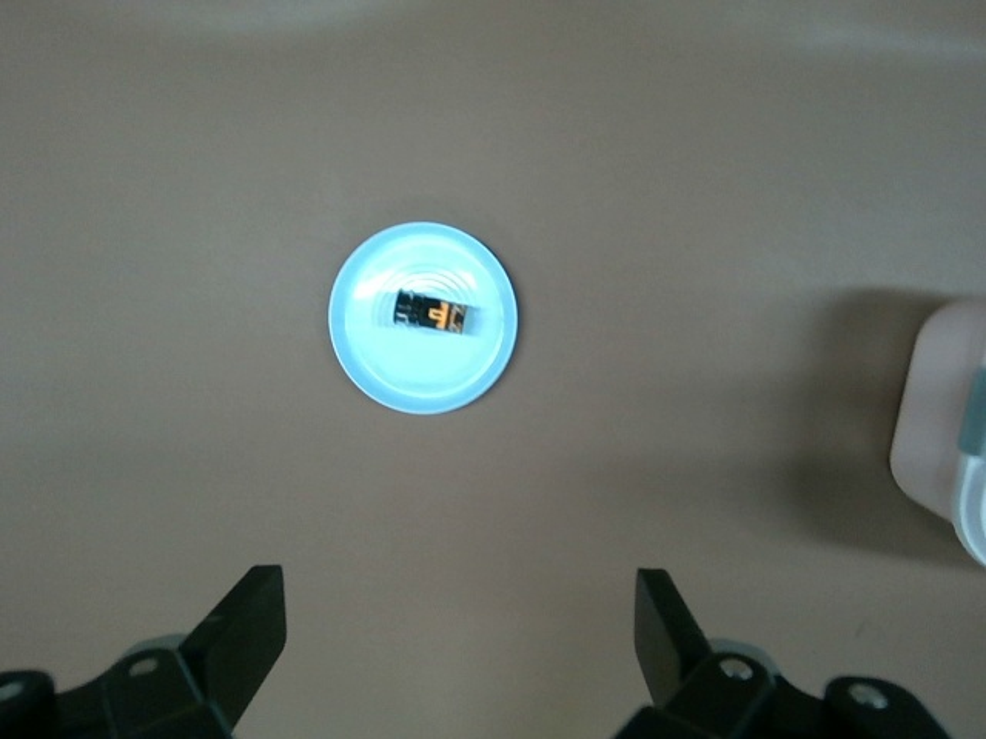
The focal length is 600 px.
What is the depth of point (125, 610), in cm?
65.0
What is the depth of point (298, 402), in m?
0.616
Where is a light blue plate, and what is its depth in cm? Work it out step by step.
Pixel: (412, 368)
Edges: (422, 224), (422, 413)
Apparent size = 413 - 224 = 189 px
Physical size ≈ 18.5 cm
Depth = focal length × physical size / apparent size = 600 × 18.5 / 189 = 58.7 cm
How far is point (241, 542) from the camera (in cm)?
63.4
